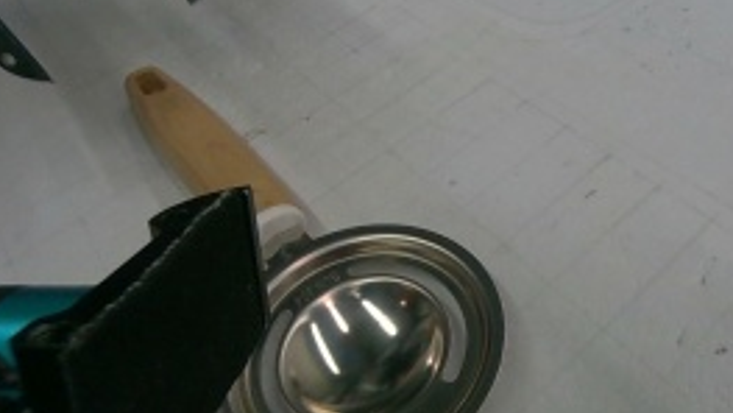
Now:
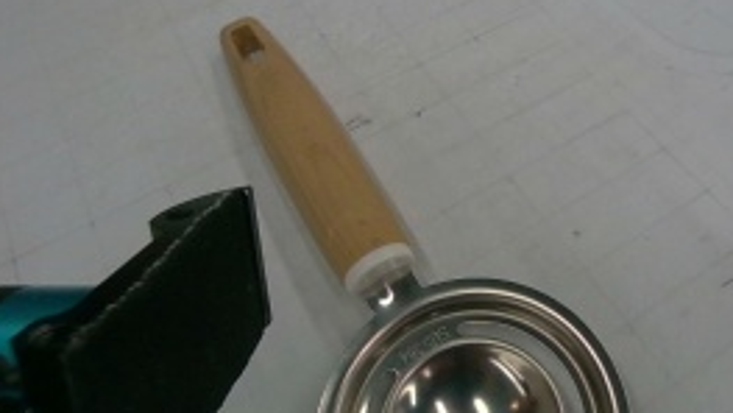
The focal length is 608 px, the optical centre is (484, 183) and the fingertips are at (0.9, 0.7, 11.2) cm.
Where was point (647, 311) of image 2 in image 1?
[520, 230]
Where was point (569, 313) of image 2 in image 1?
[449, 242]
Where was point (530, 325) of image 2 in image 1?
[414, 257]
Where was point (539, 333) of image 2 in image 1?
[422, 262]
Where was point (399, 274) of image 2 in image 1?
[294, 236]
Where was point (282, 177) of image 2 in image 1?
[189, 185]
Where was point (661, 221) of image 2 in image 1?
[527, 158]
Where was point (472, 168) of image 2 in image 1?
[358, 150]
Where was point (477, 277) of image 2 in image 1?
[363, 225]
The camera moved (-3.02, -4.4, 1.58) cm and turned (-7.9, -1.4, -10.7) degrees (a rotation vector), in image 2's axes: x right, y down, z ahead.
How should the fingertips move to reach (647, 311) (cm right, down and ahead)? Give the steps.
In image 1: (520, 230)
Lens distortion: small
Without the rotation = (520, 230) rotated by (7.9, 1.4, 10.7) degrees = (533, 154)
Parallax in y = 154 - 311 = -157 px
Pixels from centre = 154 - 183 = -29 px
Depth = (focal length * move down - pixels from centre * move ahead) / parallax = (608 * (-4.4) - (-29) * 1.58) / (-157) = (-2675.2 - (-45.82)) / (-157) = -2629.38 / (-157) = 16.7 cm
Right of the camera = (x - centre x) * depth / focal length = (647 - 484) * 16.7 / 608 = 4.5 cm
Down from the camera = (y - centre y) * depth / focal length = (311 - 183) * 16.7 / 608 = 3.5 cm
From the fingertips = (right, down, depth) - fingertips = (4.5, 3.5, 16.7) - (0.9, 0.7, 11.2) = (3.6, 2.8, 5.5) cm
Between the fingers? no
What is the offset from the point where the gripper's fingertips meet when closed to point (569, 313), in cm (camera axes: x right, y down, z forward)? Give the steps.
In image 1: (449, 242)
Lens distortion: small
Without the rotation = (449, 242) rotated by (7.9, 1.4, 10.7) degrees = (461, 152)
Parallax in y = 152 - 313 = -161 px
Pixels from centre = 152 - 183 = -31 px
Depth = (focal length * move down - pixels from centre * move ahead) / parallax = (608 * (-4.4) - (-31) * 1.58) / (-161) = (-2675.2 - (-48.98)) / (-161) = -2626.22 / (-161) = 16.3 cm
Right of the camera = (x - centre x) * depth / focal length = (569 - 484) * 16.3 / 608 = 2.3 cm
Down from the camera = (y - centre y) * depth / focal length = (313 - 183) * 16.3 / 608 = 3.5 cm
From the fingertips = (right, down, depth) - fingertips = (2.3, 3.5, 16.3) - (0.9, 0.7, 11.2) = (1.4, 2.8, 5.1) cm
Between the fingers? no
